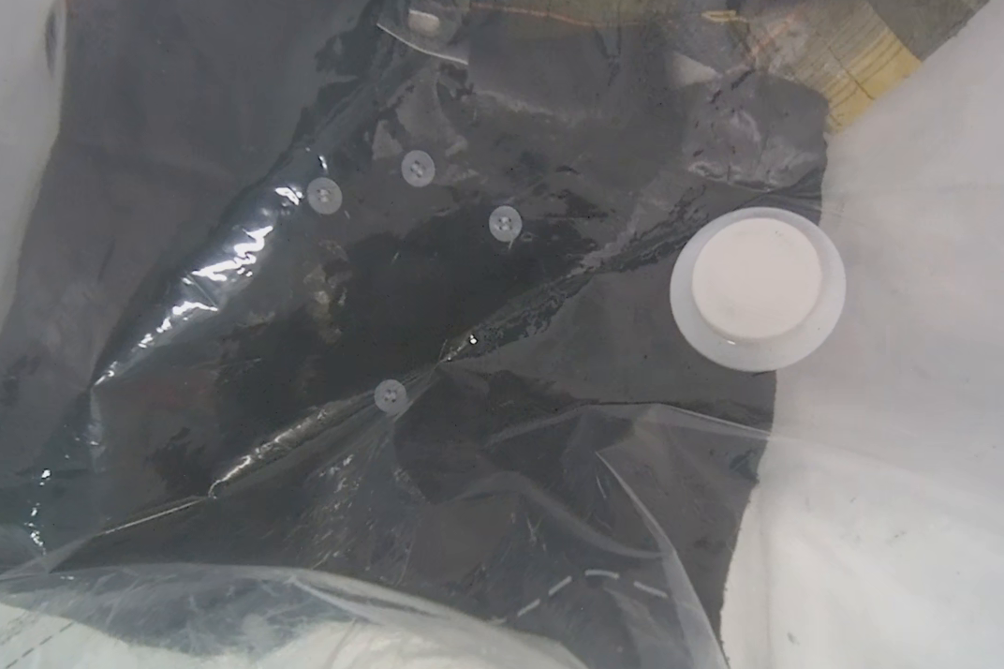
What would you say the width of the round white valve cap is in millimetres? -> The round white valve cap: about 58 millimeters.
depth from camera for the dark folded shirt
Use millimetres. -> The depth is 211 millimeters.
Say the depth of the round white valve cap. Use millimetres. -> Approximately 201 millimeters.
